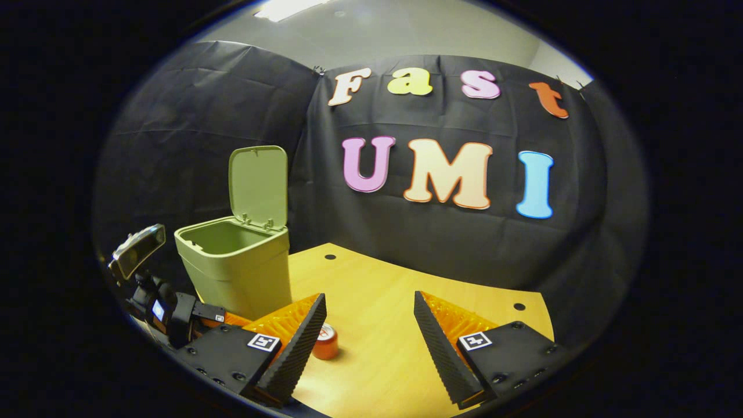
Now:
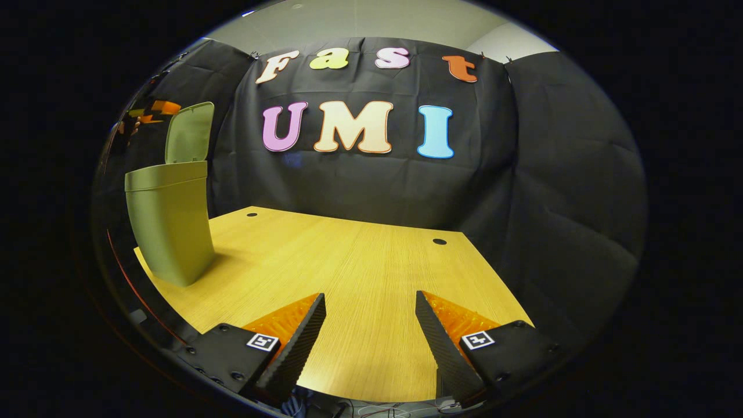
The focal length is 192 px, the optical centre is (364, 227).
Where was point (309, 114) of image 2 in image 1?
[397, 152]
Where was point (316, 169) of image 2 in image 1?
[404, 218]
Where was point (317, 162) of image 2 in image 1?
[407, 210]
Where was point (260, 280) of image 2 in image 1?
[344, 363]
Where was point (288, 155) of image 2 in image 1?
[373, 197]
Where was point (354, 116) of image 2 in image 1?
[449, 161]
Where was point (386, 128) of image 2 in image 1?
[485, 179]
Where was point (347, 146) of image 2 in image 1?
[441, 198]
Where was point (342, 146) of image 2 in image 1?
[436, 197]
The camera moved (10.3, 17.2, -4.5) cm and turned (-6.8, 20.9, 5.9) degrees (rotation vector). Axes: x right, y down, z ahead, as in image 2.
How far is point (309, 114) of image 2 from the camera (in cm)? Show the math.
Match in image 1: (397, 152)
Lens distortion: too large to triangulate
Estimated depth ≈ 78.8 cm
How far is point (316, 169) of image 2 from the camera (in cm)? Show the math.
Match in image 1: (404, 218)
Lens distortion: too large to triangulate
Estimated depth ≈ 86.9 cm
